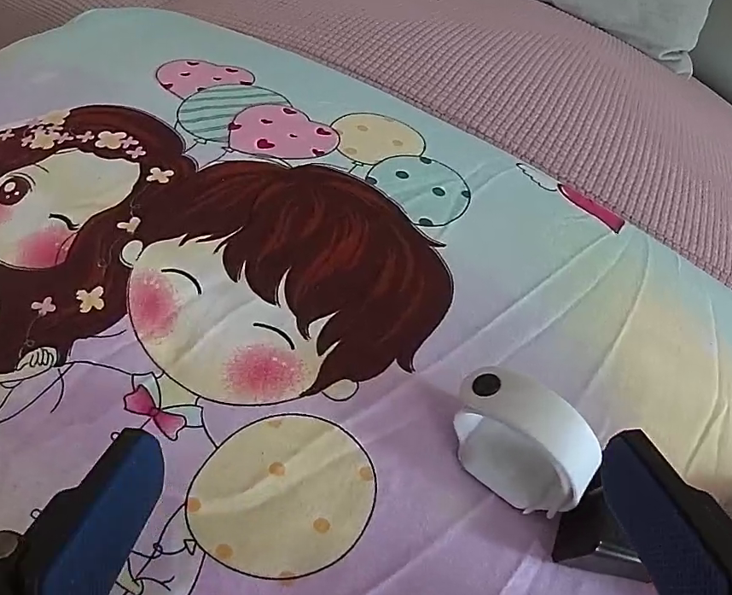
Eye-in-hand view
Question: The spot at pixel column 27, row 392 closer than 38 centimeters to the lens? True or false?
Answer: True.

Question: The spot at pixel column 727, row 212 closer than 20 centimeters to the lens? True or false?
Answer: False.

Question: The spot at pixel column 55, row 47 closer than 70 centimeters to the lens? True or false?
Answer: True.

